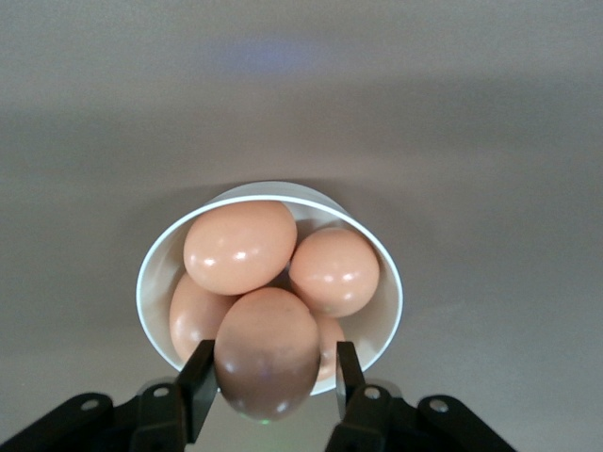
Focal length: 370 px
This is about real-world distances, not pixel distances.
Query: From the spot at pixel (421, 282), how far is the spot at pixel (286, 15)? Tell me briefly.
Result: 15.8 centimetres or so.
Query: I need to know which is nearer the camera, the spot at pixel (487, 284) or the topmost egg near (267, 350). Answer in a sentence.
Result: That's the topmost egg near (267, 350).
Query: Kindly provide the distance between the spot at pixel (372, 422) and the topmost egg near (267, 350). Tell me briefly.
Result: Looks like 4.6 centimetres.
